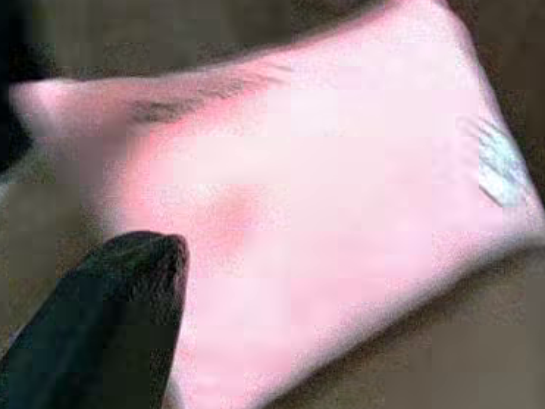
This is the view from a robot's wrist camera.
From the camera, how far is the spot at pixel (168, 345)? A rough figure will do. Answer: About 10 centimetres
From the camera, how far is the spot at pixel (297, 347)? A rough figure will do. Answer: About 46 centimetres
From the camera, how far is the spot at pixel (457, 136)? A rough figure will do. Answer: About 52 centimetres
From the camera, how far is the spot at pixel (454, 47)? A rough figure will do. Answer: About 56 centimetres
